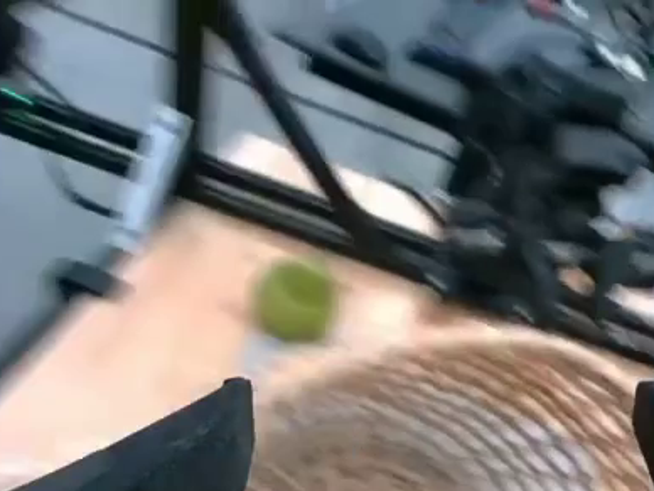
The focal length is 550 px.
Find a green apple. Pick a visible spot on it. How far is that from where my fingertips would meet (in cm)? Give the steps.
Where the fingertips would meet: pixel (455, 400), depth ≈ 10.9 cm
Green apple: pixel (295, 289), depth ≈ 49.2 cm
Forward = object depth - fingertip depth = 49.2 - 10.9 = 38.3 cm
Right of the fingertips ≈ -10.7 cm
Down from the fingertips ≈ -3.4 cm
Total distance = √(forward² + right² + down²) = √(38.3² + (-10.7)² + (-3.4)²) = 39.9 cm
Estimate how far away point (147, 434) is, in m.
0.079
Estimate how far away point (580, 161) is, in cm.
38.5
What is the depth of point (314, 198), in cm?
65.8
